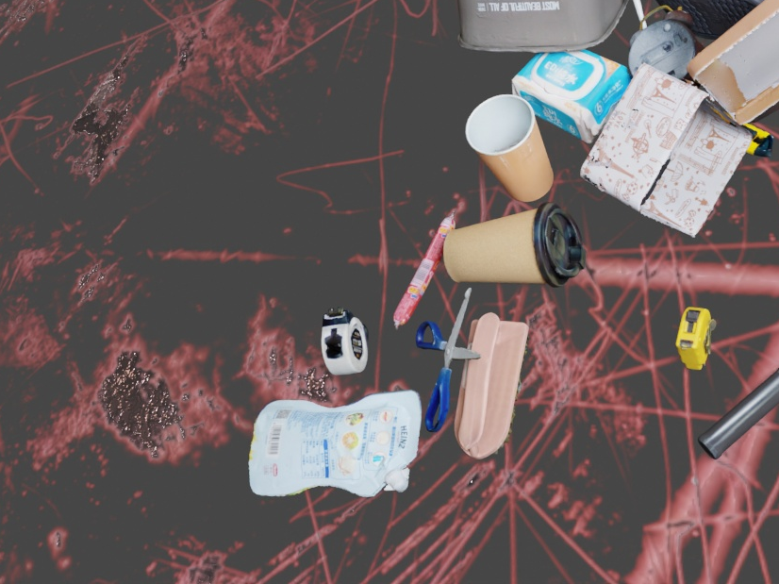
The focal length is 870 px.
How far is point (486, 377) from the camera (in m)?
0.86
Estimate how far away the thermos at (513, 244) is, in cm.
95.3
